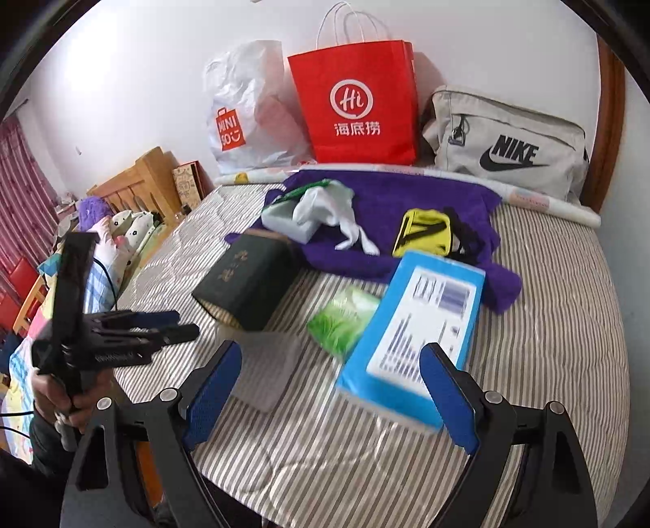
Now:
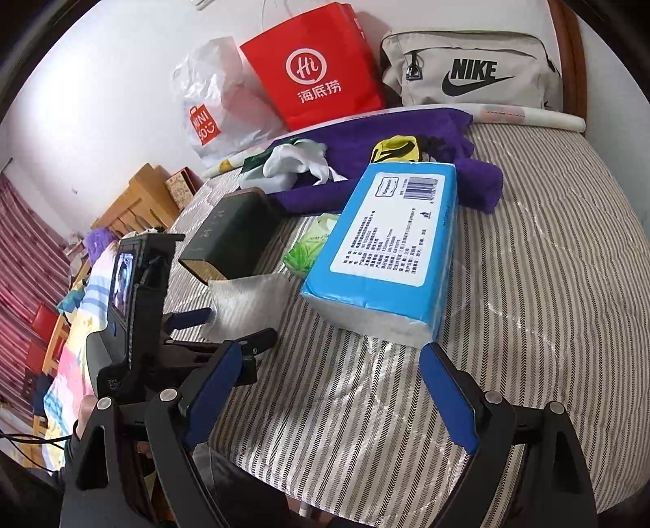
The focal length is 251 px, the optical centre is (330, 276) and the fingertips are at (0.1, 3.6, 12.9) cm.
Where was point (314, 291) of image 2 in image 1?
[349, 387]
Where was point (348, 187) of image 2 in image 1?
[380, 264]
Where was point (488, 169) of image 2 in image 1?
[511, 276]
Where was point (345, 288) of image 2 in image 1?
[378, 392]
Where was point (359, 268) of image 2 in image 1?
[393, 376]
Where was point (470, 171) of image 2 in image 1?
[495, 276]
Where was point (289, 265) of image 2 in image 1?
[312, 334]
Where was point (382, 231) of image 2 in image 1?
[416, 340]
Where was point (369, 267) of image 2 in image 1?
[401, 377]
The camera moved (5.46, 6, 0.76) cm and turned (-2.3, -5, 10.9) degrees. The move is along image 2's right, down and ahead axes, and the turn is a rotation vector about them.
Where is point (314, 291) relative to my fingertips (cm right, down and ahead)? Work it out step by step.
In image 1: (349, 387)
Lens distortion: too large to triangulate
Depth by eye ≈ 16.7 cm
Right of the camera = (x - centre x) * depth / focal length = (314 - 330) * 16.7 / 251 = -1.1 cm
Down from the camera = (y - centre y) * depth / focal length = (291 - 276) * 16.7 / 251 = 1.0 cm
Offset = (right, down, depth) - fingertips = (-1.1, 1.0, 16.7) - (0.1, 3.6, 12.9) = (-1.2, -2.6, 3.8) cm
Between the fingers? no
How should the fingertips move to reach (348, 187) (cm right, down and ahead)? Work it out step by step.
In image 1: (380, 264)
Lens distortion: too large to triangulate
Depth by eye ≈ 26.7 cm
Right of the camera ≈ 2.1 cm
Down from the camera ≈ -10.0 cm
Offset = (right, down, depth) - fingertips = (2.1, -10.0, 26.7) - (0.1, 3.6, 12.9) = (2.0, -13.6, 13.8) cm
Between the fingers? no
